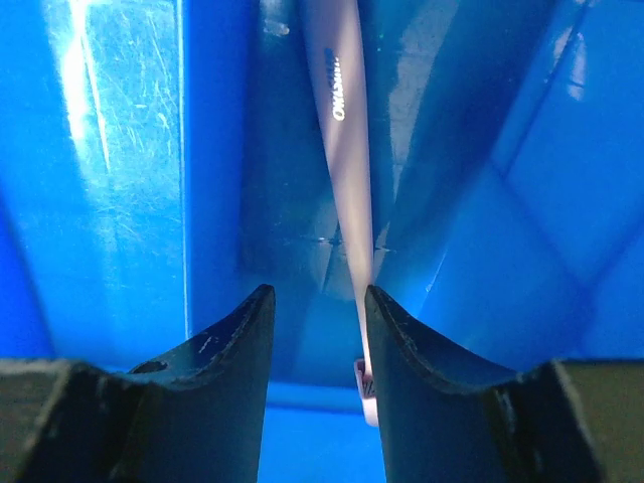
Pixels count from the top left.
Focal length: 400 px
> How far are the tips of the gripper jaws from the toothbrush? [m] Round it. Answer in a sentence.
It's 0.09 meters.
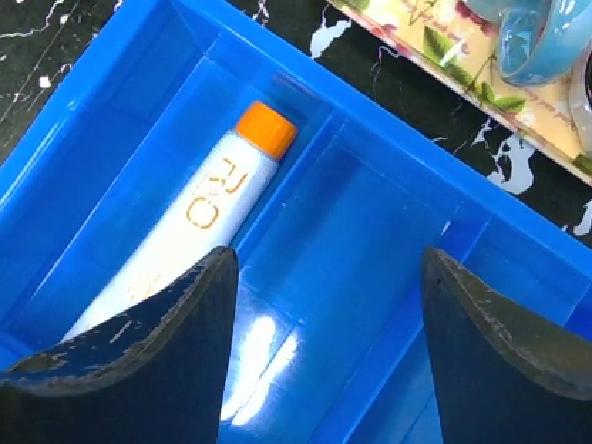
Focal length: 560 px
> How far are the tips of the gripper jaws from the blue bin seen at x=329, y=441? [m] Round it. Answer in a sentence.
It's 0.14 meters.
